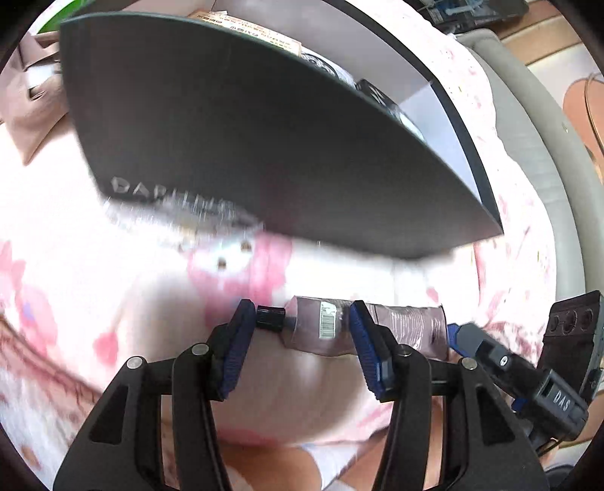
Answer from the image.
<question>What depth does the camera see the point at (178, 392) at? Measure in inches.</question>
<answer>About 2.1 inches</answer>
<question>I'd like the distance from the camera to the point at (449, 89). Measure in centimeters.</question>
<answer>About 58.5 centimeters</answer>
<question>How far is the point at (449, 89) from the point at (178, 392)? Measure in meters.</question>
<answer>About 1.035 meters</answer>
